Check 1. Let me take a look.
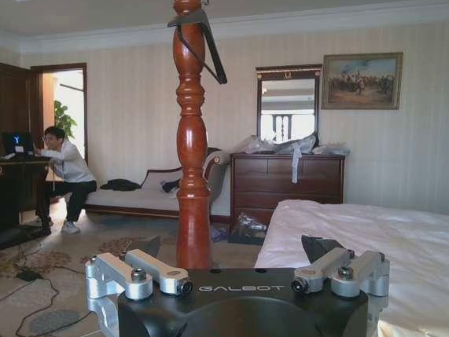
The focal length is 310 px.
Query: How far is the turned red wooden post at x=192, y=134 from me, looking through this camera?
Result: 0.77 meters.
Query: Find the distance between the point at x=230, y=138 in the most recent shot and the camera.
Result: 3.87 meters.
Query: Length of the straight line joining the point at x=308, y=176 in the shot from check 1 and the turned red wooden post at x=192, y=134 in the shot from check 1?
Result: 2.63 meters.
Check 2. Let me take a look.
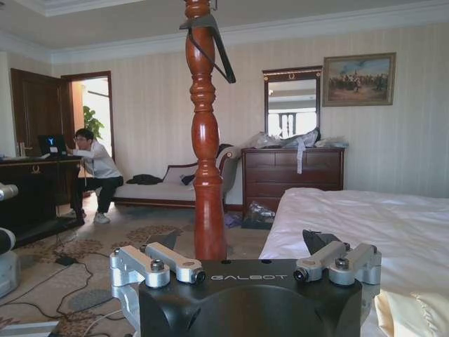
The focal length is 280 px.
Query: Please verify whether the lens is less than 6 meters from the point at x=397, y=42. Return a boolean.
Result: True
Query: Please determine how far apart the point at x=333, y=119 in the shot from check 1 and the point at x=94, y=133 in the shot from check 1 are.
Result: 3.16 meters.
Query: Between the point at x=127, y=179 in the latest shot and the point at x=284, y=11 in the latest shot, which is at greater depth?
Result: The point at x=127, y=179 in the latest shot.
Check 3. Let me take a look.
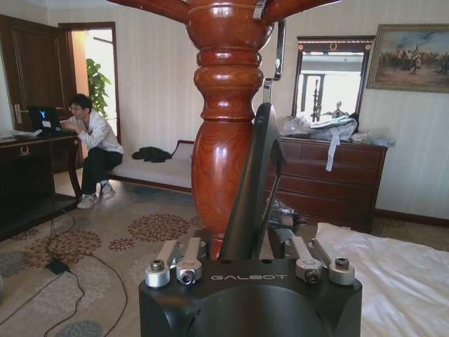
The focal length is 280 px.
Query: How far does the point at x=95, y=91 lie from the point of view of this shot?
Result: 4.24 meters.
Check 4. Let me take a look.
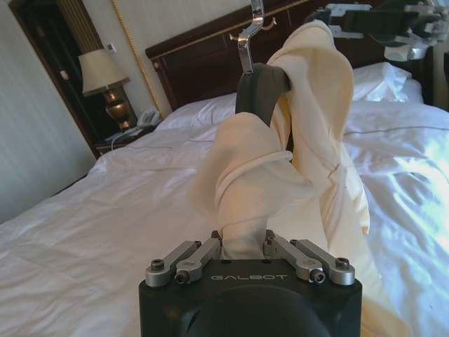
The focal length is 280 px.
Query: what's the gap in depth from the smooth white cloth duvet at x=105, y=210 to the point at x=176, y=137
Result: 0.46 meters.
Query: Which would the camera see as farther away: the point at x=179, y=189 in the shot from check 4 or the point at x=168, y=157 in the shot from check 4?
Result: The point at x=168, y=157 in the shot from check 4.
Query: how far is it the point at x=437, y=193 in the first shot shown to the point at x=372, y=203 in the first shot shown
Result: 0.66 meters.
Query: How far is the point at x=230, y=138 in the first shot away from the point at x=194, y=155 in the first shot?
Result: 3.11 meters.
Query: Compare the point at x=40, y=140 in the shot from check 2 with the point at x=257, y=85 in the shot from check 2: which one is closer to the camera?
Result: The point at x=40, y=140 in the shot from check 2.
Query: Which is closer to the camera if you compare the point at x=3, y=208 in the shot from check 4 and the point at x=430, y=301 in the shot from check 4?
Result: The point at x=430, y=301 in the shot from check 4.
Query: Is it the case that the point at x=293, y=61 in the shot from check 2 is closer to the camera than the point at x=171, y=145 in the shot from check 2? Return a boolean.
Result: True
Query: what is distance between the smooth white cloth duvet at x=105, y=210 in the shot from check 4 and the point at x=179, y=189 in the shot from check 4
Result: 0.34 meters.
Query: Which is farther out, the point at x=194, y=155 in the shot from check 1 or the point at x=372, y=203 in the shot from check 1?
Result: The point at x=372, y=203 in the shot from check 1.
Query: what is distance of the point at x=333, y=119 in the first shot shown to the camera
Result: 3.60 meters.
